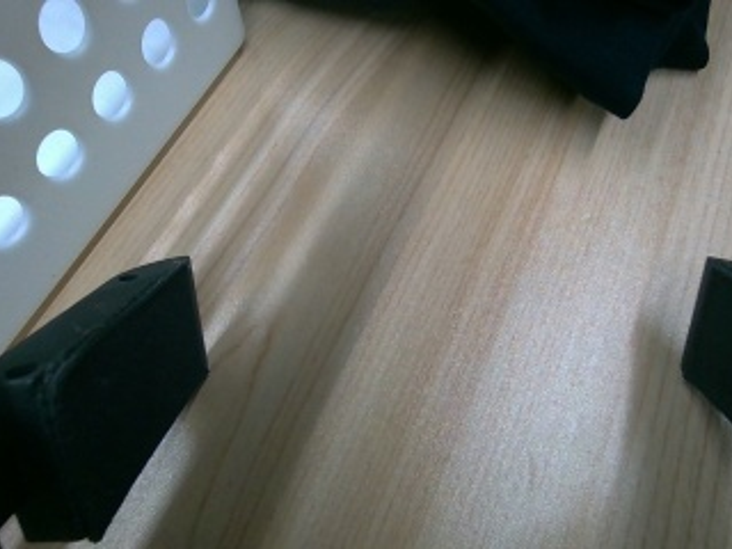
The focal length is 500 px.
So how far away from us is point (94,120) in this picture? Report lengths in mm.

97

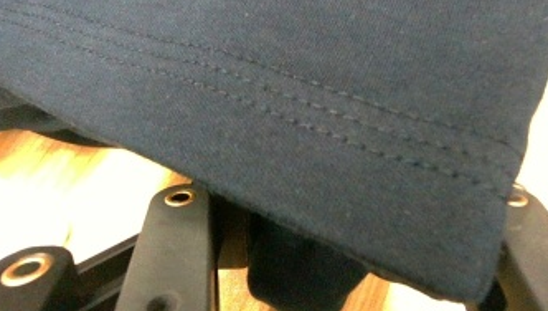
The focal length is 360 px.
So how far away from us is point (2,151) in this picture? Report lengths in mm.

112

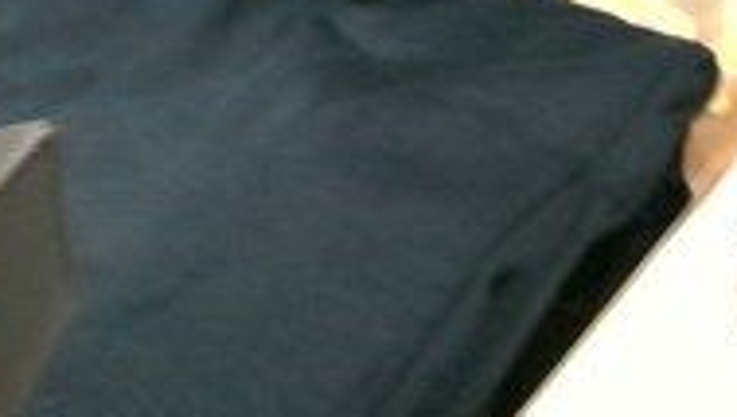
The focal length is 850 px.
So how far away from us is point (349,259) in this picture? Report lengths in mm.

151

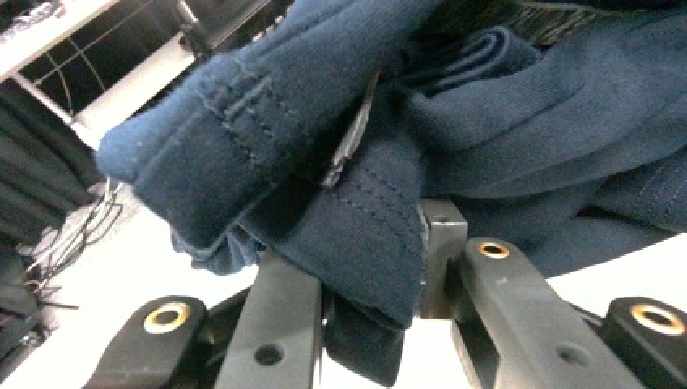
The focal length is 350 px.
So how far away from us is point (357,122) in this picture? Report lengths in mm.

73

